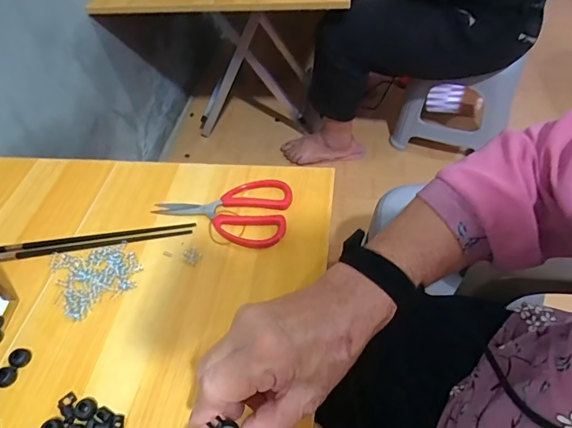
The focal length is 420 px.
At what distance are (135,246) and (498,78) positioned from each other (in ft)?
3.339

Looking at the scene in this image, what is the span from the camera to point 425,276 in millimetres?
310

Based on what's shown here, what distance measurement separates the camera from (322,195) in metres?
0.501

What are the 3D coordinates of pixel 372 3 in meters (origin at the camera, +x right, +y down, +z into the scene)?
(0.194, -0.477, 0.944)

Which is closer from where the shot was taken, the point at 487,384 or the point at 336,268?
the point at 336,268

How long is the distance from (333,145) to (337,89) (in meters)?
0.260

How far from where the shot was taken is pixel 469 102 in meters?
1.453

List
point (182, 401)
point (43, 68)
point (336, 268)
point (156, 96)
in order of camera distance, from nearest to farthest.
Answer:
point (336, 268) < point (182, 401) < point (43, 68) < point (156, 96)

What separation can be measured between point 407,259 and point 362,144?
107.2cm

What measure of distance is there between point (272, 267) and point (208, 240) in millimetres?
84

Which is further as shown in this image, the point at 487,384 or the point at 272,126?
the point at 272,126

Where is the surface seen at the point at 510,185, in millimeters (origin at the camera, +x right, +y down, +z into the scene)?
(171, -22, 319)

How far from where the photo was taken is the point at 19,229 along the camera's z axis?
516mm

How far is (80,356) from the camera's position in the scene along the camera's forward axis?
393 mm

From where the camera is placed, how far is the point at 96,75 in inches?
40.19

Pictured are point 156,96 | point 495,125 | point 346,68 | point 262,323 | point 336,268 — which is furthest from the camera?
point 156,96

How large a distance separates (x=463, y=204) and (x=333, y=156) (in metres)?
0.957

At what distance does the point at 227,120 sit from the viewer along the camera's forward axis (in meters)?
1.416

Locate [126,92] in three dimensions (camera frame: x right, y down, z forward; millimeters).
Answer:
(-443, -338, 1157)

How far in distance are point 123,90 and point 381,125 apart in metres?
0.812

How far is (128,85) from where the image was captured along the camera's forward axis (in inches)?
46.39

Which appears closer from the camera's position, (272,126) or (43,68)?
(43,68)

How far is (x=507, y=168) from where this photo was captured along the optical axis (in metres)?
0.324
